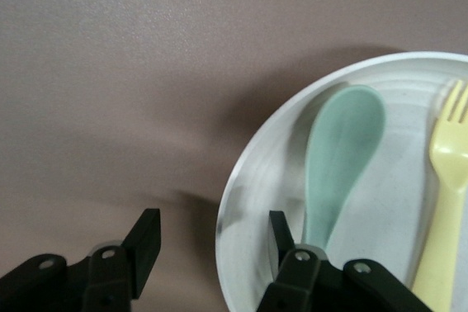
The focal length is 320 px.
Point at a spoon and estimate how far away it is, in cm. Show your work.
Position in the image: (349, 124)
Opposite edges: (305, 212), (369, 87)
Apparent size = sqrt((369 - 305)^2 + (212 - 87)^2) = 140 px
Actual size: about 7.5 cm
Depth = focal length * actual size / apparent size = 320 * 7.5 / 140 = 17.1 cm
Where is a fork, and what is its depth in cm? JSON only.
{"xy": [459, 132], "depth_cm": 17.3}
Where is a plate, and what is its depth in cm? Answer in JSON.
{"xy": [385, 215], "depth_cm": 18.7}
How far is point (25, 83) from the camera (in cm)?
17.2
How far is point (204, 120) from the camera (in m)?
0.177
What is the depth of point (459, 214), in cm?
18.1
